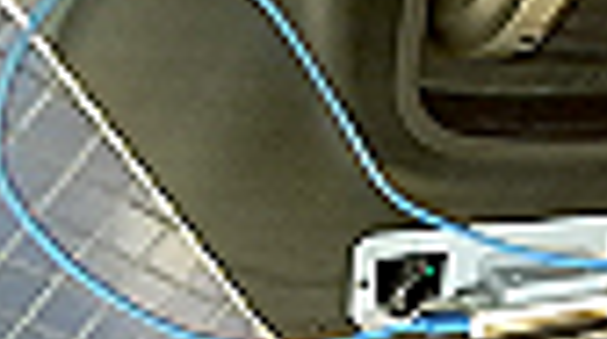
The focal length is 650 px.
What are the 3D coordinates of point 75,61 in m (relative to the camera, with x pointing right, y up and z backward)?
(-0.083, 0.039, -0.262)

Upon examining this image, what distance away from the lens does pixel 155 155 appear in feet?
0.915

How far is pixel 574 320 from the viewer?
330mm

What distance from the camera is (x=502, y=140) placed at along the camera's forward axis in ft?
0.959

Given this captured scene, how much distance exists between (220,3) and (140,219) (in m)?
0.392

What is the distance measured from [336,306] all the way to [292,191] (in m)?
0.065

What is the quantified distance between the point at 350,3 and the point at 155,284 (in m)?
0.448

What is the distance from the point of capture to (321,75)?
0.281 metres

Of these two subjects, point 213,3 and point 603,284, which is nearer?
point 213,3

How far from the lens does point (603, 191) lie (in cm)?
34.3

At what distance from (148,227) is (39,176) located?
99 mm

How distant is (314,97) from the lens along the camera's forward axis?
0.944 feet

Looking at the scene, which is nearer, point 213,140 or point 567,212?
point 213,140

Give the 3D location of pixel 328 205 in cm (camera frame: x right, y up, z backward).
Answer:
(1.2, -1.7, -30.5)

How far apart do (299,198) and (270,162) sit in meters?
0.022

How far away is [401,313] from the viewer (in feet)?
1.023

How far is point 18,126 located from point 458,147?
1.347ft

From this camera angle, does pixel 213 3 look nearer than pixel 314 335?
Yes

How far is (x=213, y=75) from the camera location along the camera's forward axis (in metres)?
0.275

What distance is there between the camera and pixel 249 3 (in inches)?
10.66

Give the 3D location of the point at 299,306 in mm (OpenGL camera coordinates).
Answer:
(-2, -67, -313)
